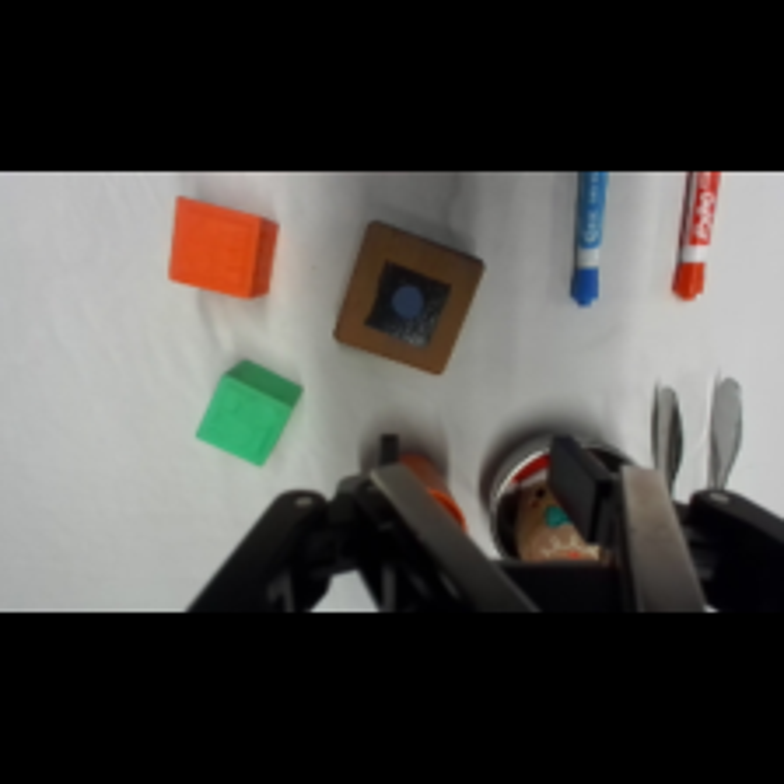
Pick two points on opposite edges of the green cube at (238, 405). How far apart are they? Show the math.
Actual span ≈ 5.7 cm
Opposite edges: (213, 393), (282, 428)
Span in the image = √((282 - 213)² + (428 - 393)²) = 77 px
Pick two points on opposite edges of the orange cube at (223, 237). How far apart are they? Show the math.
Actual span ≈ 5.4 cm
Opposite edges: (212, 288), (230, 210)
Span in the image = √((230 - 212)² + (288 - 210)²) = 80 px
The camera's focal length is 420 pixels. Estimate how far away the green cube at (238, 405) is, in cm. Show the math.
Depth = focal length × actual span / span in the image = 420 × 5.7 / 77 = 31.1 cm
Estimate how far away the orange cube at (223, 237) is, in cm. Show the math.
Depth = focal length × actual span / span in the image = 420 × 5.4 / 80 = 28.4 cm
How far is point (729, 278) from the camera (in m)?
0.352
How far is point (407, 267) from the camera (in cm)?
30.9
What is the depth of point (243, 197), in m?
0.327
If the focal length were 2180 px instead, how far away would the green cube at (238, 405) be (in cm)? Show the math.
Depth = focal length × actual span / span in the image = 2180 × 5.7 / 77 = 161.4 cm
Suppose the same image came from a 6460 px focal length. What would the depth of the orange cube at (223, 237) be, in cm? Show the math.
Depth = focal length × actual span / span in the image = 6460 × 5.4 / 80 = 436.1 cm
